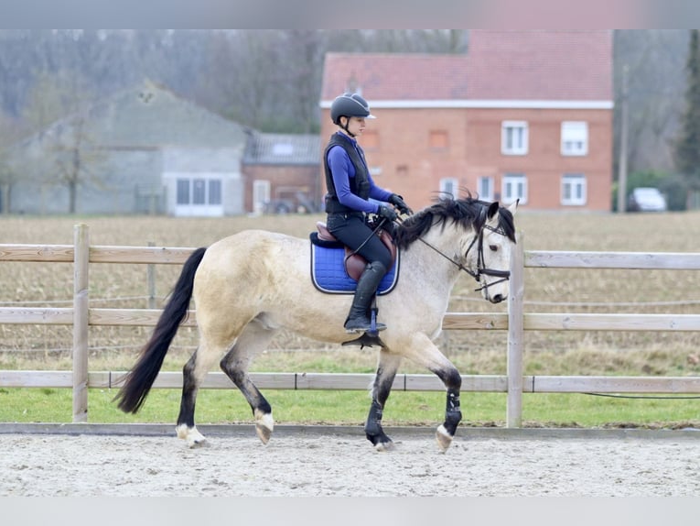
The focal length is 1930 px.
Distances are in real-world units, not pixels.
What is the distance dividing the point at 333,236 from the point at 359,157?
24.8 inches

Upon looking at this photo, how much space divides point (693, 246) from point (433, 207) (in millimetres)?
40142

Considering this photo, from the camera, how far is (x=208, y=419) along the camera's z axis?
55.5 feet

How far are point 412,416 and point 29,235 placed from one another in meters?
39.0

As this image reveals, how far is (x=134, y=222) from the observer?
79.9 meters

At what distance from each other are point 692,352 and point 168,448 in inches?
400

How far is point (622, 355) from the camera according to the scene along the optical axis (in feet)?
73.9

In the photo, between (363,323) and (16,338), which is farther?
(16,338)

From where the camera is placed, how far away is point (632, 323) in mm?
15805

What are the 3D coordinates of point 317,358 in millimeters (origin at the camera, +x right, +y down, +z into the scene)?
(-362, 1080, 21844)

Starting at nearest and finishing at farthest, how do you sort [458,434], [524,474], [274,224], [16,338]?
[524,474] → [458,434] → [16,338] → [274,224]

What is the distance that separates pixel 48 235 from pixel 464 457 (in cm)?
4251

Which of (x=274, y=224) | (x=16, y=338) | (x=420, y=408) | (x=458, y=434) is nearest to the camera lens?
(x=458, y=434)

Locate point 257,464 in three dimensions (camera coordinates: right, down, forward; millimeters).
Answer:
(-634, 1378, 13273)

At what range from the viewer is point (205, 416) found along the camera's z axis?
17.2m

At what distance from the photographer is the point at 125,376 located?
15.1 meters

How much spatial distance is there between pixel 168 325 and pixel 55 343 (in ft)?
28.9

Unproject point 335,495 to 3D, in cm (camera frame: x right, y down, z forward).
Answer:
(-9, 138, 1154)

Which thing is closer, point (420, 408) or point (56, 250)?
point (56, 250)

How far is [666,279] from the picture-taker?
121 ft

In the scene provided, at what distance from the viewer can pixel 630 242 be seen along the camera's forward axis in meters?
59.7

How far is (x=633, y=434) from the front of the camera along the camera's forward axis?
15555 millimetres

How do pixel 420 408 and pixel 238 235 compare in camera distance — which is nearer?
pixel 238 235
